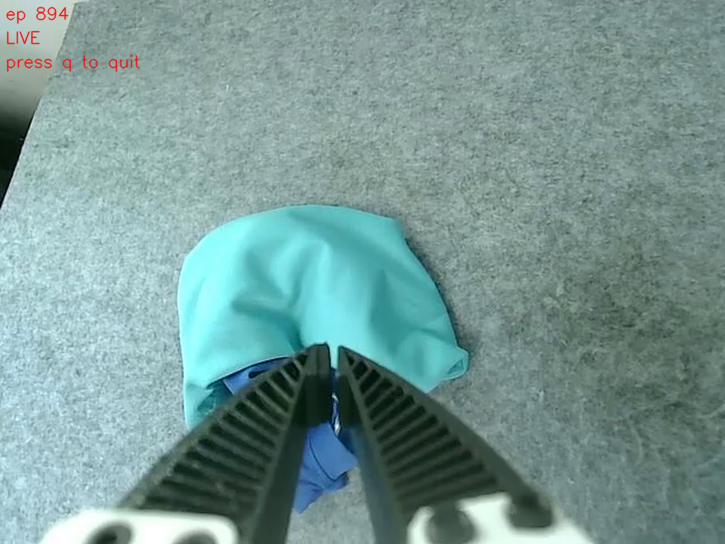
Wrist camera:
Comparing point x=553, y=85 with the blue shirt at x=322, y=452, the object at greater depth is point x=553, y=85.
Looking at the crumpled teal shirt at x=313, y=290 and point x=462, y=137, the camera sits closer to the crumpled teal shirt at x=313, y=290.
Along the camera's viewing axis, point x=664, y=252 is 0.320 m out.
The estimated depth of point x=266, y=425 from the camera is 0.102 m.
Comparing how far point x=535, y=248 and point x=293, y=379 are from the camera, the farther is point x=535, y=248.
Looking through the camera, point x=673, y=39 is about 0.365 m away.
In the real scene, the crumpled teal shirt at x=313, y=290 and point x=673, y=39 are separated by 0.315 m, point to point.
